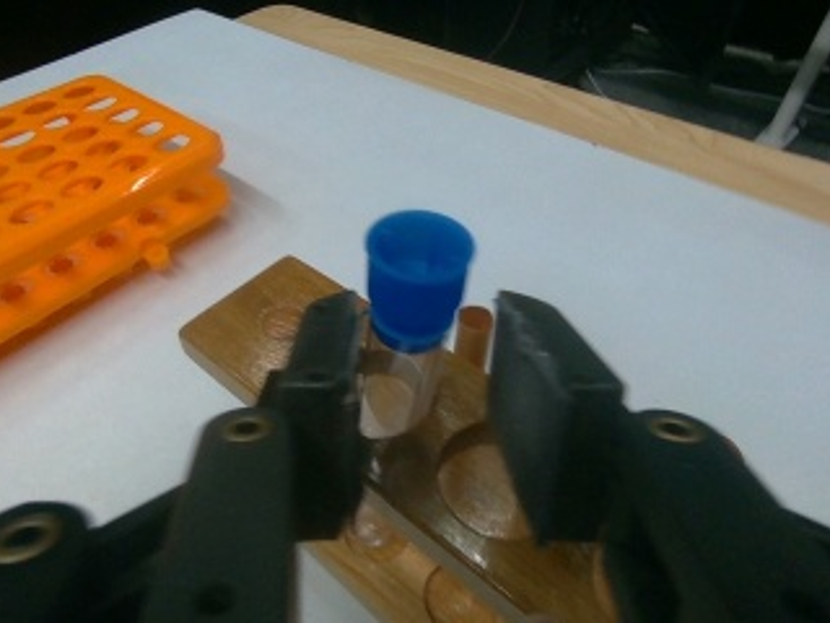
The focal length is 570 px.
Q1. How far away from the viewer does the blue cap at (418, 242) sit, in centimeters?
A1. The camera is 8 cm from the blue cap at (418, 242).

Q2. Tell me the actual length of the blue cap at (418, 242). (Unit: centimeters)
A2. I'd say 2 cm.

